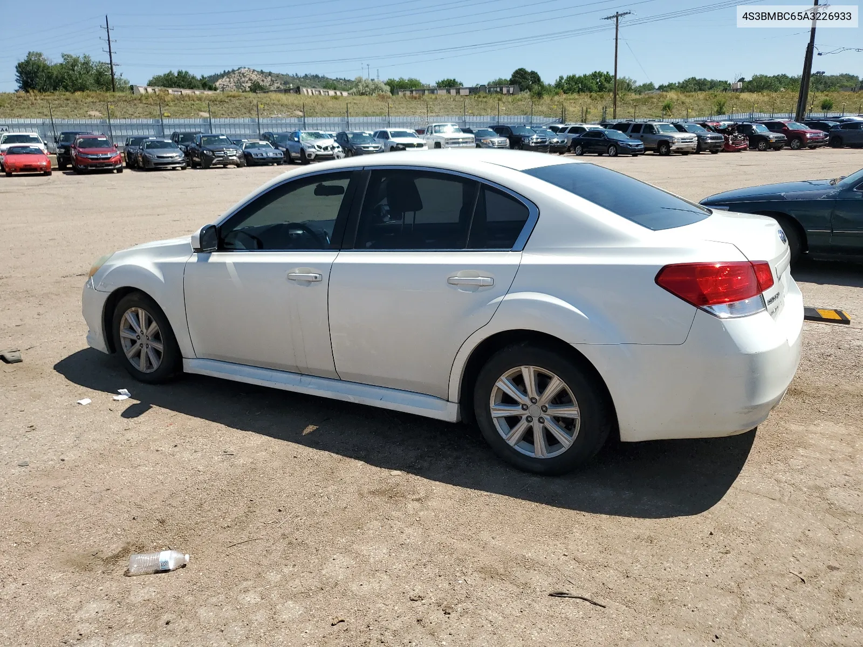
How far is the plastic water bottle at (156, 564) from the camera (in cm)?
319.7
